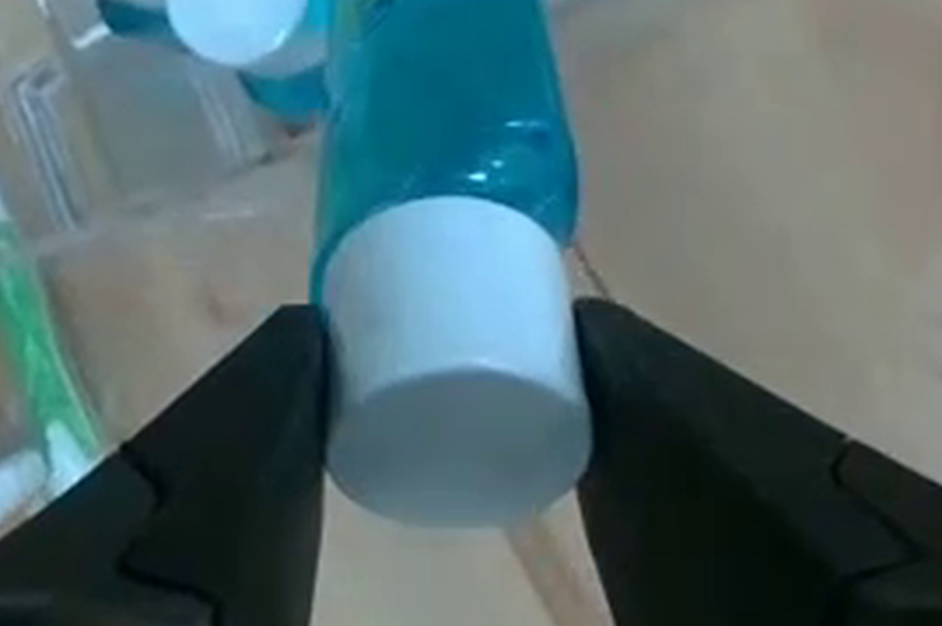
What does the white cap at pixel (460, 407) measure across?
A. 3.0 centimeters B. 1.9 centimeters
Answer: B
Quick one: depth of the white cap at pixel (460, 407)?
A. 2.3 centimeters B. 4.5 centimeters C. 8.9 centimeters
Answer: C
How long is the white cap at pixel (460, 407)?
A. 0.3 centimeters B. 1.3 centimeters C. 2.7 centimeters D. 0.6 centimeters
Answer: C
